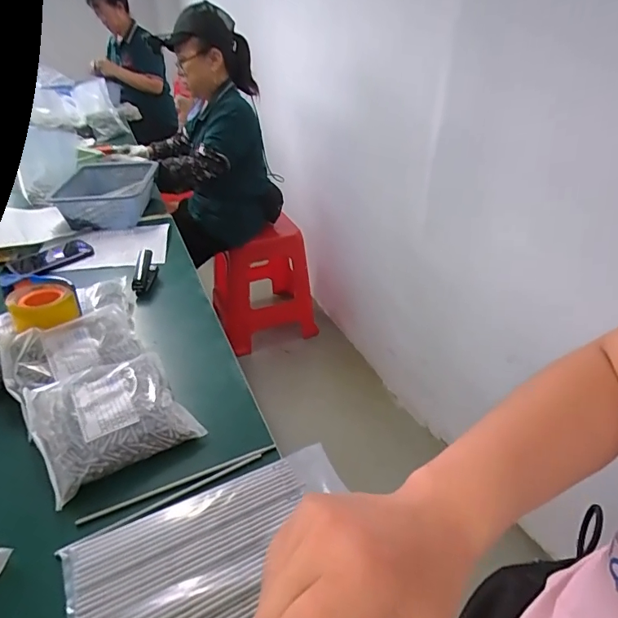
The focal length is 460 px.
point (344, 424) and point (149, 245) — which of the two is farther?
point (344, 424)

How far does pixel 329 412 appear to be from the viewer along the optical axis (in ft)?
5.953

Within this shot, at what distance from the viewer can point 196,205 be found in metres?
1.465

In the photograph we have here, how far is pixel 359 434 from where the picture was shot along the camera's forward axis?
1.780 meters

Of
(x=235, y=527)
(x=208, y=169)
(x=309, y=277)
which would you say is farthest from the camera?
(x=309, y=277)

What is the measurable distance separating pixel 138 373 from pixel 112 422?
3.60 inches

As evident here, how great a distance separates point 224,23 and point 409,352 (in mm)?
1058

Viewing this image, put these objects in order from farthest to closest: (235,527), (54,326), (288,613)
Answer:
1. (54,326)
2. (235,527)
3. (288,613)

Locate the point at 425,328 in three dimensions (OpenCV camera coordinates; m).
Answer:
(0.361, 0.062, 1.433)

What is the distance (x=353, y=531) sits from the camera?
18.8 cm

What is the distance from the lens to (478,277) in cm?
135.8

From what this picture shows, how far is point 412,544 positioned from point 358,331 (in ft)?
4.865

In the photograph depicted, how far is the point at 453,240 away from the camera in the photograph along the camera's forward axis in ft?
4.133

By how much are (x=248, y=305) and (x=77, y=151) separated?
0.824m

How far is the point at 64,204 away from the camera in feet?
3.291

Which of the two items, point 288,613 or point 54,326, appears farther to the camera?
point 54,326

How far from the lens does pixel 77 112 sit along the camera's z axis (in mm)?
1533

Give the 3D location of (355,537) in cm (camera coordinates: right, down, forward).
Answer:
(1.8, 9.2, 18.5)

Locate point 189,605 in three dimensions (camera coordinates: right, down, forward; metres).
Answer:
(-0.118, 0.293, 0.456)

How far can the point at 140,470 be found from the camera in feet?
1.949

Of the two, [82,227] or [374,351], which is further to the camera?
[374,351]

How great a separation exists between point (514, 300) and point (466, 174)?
53.7cm

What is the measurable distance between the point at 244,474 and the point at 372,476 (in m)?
1.223
